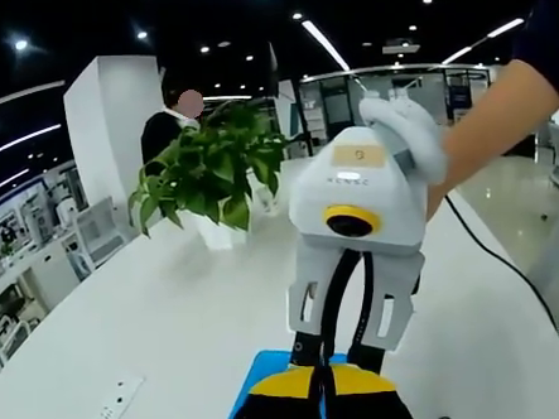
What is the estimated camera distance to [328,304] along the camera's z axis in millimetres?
158

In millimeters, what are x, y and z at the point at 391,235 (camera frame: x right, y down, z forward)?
(57, 13, 128)

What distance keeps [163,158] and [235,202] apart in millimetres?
226

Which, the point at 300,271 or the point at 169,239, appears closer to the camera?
the point at 300,271

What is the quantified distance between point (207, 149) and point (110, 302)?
44.0 cm

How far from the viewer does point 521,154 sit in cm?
358.7

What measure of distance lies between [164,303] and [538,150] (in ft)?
20.120

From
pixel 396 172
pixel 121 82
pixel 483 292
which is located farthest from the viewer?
pixel 121 82

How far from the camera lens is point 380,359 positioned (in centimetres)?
13.0

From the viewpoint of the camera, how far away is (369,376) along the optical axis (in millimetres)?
84

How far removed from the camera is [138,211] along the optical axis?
0.533 metres

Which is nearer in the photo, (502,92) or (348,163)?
(348,163)

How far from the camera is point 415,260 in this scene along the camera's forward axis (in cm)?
14.3

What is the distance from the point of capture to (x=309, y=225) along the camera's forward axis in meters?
0.142

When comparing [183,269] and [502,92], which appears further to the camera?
[183,269]

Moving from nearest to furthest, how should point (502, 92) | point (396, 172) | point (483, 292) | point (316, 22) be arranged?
1. point (396, 172)
2. point (502, 92)
3. point (483, 292)
4. point (316, 22)

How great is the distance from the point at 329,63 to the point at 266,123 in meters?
5.590

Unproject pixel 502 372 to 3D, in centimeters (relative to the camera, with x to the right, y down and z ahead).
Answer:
(23.1, 16.7, 16.5)

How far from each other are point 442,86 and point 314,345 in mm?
6542

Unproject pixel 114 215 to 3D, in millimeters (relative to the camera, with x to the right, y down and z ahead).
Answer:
(-1626, -2, 2253)

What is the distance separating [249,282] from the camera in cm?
48.6

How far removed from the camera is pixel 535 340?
17.5cm

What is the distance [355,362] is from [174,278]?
1.752ft
